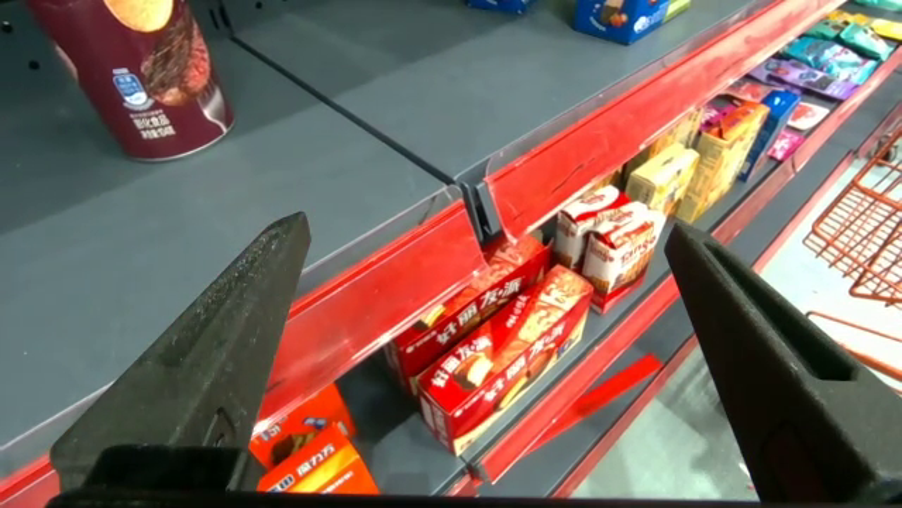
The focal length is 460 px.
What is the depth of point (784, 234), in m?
1.324
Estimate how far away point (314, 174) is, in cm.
23.5
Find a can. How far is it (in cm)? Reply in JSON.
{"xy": [133, 51], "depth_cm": 21.9}
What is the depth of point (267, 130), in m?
0.264
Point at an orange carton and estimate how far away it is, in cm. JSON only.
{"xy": [320, 414], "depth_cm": 49.5}
